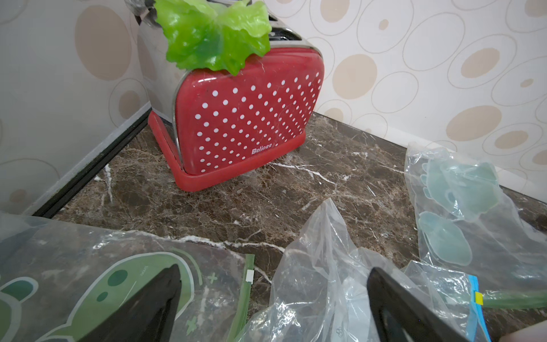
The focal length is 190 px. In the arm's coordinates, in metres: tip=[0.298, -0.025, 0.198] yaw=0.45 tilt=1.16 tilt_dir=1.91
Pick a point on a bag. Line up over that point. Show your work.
Bag: pixel (73, 270)
Going straight down, the gripper lands at: (233, 313)
Offset right in the picture ~ -0.193 m
Offset up in the picture ~ 0.038 m
Picture right, in the arm's axes = (cos(yaw), sin(yaw)) = (cos(0.45), sin(0.45)) = (0.900, 0.435)
Picture up, in the arm's axes = (-sin(yaw), cos(yaw)) = (-0.435, 0.900)
Move = offset right * picture right + offset up * picture up = -0.193 * (0.900, 0.435) + 0.038 * (-0.435, 0.900) = (-0.190, -0.050) m
New position = tip + move = (0.298, -0.025) + (-0.190, -0.050) = (0.108, -0.075) m
Distance to move = sqrt((-0.190)**2 + (-0.050)**2) = 0.196 m
Lined up before moving (within 0.02 m)? 0.196 >= 0.02, so no
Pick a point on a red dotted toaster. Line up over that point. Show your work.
Red dotted toaster: pixel (238, 119)
Going straight down, the gripper lands at: (233, 313)
Offset right in the picture ~ -0.028 m, ignoring height (the point only appears right of the landing spot because of the viewpoint)
Offset up in the picture ~ 0.187 m
Picture right, in the arm's axes = (cos(yaw), sin(yaw)) = (cos(0.45), sin(0.45)) = (0.900, 0.435)
Picture up, in the arm's axes = (-sin(yaw), cos(yaw)) = (-0.435, 0.900)
Move = offset right * picture right + offset up * picture up = -0.028 * (0.900, 0.435) + 0.187 * (-0.435, 0.900) = (-0.107, 0.156) m
New position = tip + move = (0.298, -0.025) + (-0.107, 0.156) = (0.191, 0.131) m
Distance to move = sqrt((-0.107)**2 + 0.156**2) = 0.189 m
Lined up before moving (within 0.02 m)? 0.189 >= 0.02, so no
